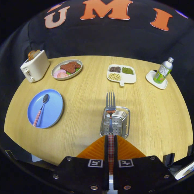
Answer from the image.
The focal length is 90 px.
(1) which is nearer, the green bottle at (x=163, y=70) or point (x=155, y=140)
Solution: point (x=155, y=140)
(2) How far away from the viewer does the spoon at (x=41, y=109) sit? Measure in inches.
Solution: 13.8
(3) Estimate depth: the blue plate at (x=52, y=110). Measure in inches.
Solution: 13.8
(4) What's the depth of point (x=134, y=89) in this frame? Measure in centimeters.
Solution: 40.2
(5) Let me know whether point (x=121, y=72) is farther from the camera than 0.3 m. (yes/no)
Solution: Yes.
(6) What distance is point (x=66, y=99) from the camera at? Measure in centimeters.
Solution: 38.6
